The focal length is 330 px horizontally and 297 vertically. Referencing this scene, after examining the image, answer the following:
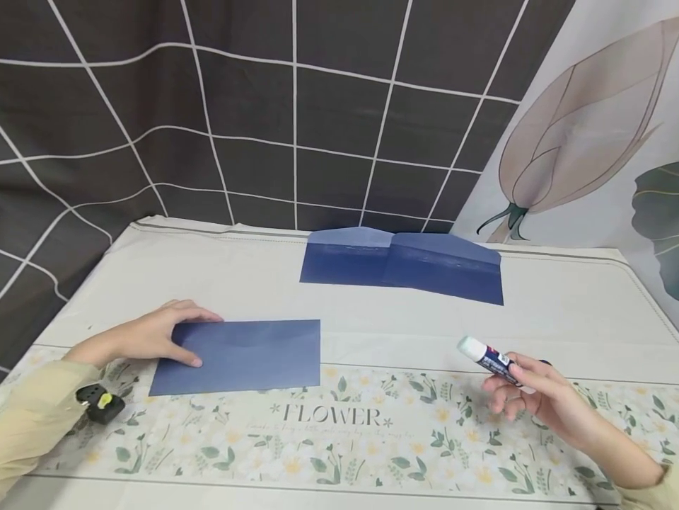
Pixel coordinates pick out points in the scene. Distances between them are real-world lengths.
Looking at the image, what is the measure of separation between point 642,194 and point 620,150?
12.6 cm

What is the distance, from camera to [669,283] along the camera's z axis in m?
0.562

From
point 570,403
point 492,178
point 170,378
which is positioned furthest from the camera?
point 492,178

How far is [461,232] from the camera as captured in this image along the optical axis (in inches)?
25.54

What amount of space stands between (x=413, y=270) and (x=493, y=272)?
151 mm

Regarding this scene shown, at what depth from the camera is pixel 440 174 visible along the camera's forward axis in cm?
54.2

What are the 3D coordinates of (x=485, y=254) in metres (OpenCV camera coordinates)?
(0.283, 0.000, 0.623)

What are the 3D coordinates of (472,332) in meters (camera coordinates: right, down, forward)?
(0.212, 0.137, 0.512)

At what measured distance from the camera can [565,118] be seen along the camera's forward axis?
46.0cm

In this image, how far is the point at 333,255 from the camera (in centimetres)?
63.3

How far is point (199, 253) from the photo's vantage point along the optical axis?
62.4 cm

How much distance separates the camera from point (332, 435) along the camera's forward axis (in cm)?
41.2

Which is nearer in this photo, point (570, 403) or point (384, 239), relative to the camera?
point (570, 403)

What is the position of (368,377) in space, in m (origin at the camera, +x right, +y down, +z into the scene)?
(0.042, 0.191, 0.464)

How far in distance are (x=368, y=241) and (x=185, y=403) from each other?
1.339 ft

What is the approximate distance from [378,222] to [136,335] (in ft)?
1.416

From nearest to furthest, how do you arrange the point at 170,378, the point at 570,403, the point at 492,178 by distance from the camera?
the point at 570,403
the point at 170,378
the point at 492,178

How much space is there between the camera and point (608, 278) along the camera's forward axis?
59.4cm

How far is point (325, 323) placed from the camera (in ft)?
1.716

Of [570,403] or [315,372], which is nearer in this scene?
[570,403]

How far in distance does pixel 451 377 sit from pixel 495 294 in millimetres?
197

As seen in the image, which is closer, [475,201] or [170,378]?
[170,378]

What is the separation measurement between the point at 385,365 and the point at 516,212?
0.407 metres
